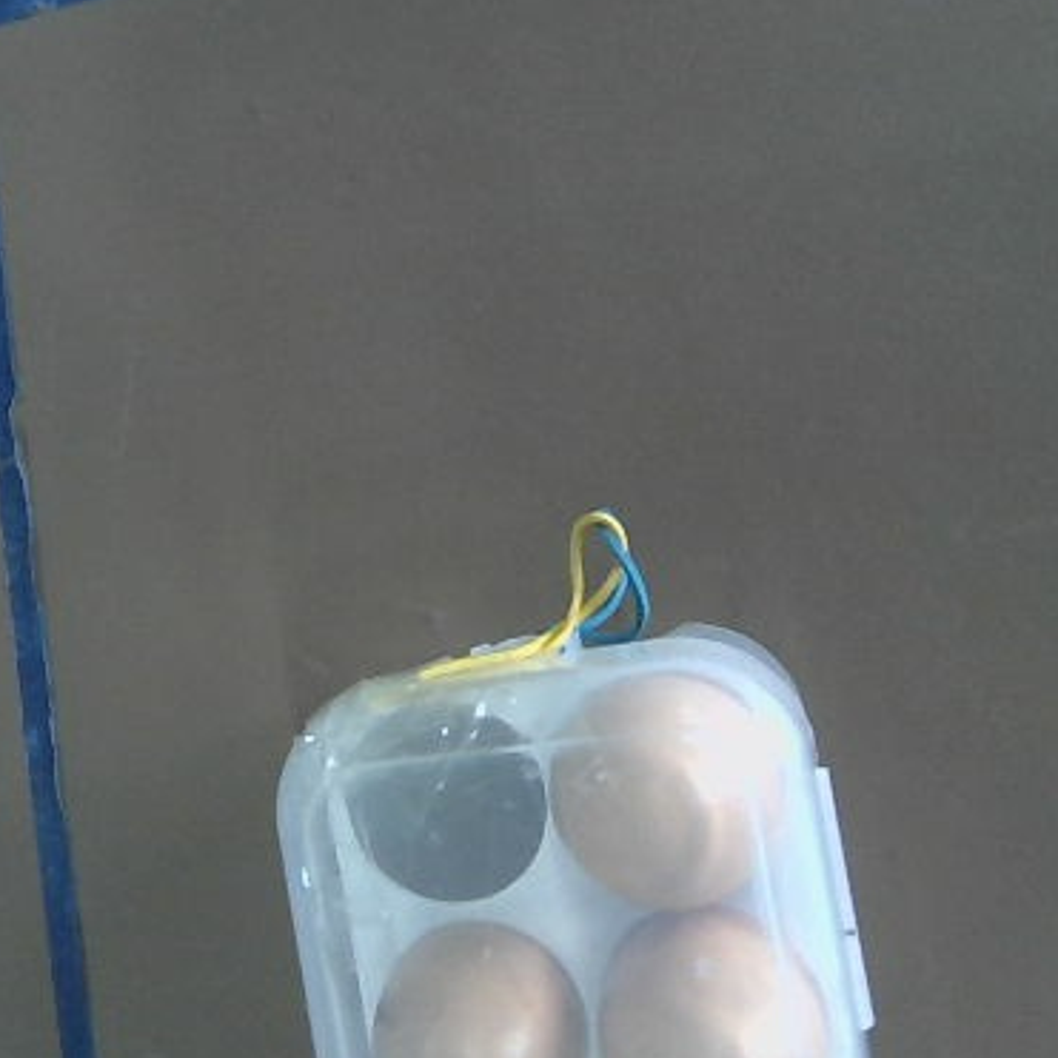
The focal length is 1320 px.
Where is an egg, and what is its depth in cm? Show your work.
Pixel: (480, 1019)
Endpoints: (375, 1030), (586, 1030)
Span in pixels = 586 - 375 = 211 px
Actual span: about 4.1 cm
Depth = focal length * actual span / span in pixels = 1320 * 4.1 / 211 = 25.6 cm
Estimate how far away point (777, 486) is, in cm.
28.4
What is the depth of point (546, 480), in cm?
30.0
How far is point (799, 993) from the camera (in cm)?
24.4
